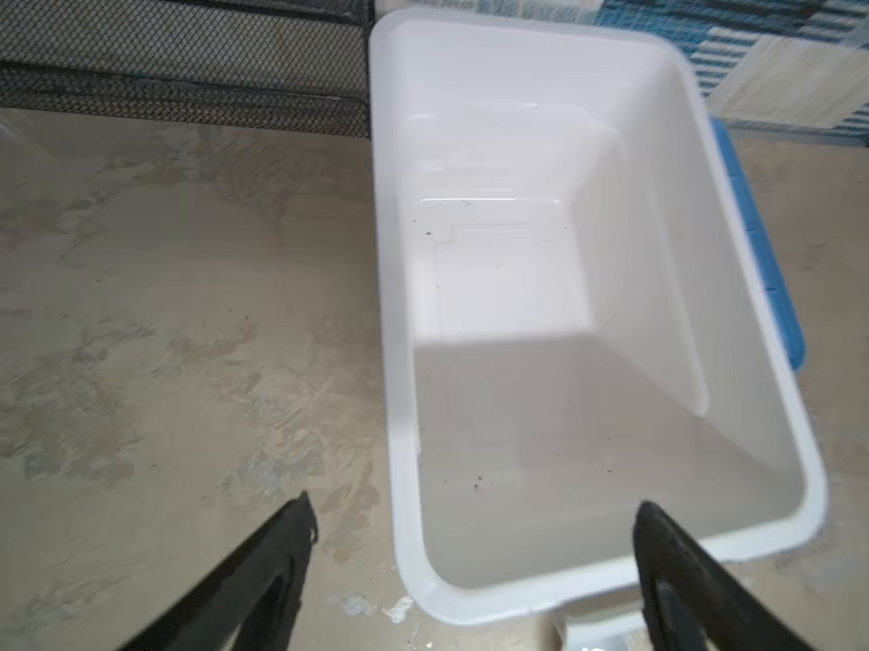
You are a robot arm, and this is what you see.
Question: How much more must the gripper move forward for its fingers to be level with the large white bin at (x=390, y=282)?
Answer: The approach depth from the fingertips to the large white bin at (x=390, y=282) is about 111 millimetres.

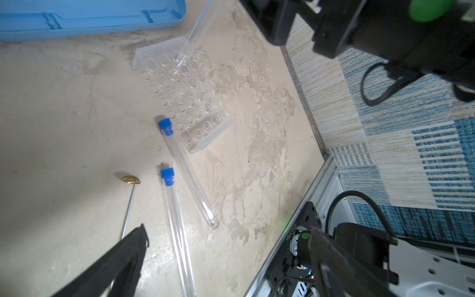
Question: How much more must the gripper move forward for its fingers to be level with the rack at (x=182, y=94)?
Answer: The approach depth from the fingertips to the rack at (x=182, y=94) is about 196 millimetres.

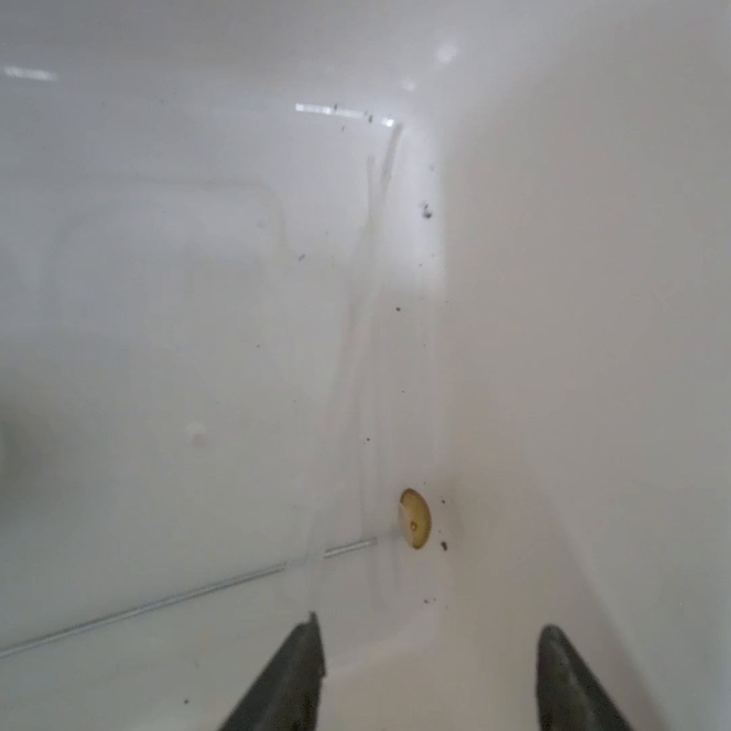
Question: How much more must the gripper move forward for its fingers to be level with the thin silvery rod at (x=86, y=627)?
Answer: The approach depth from the fingertips to the thin silvery rod at (x=86, y=627) is about 32 millimetres.

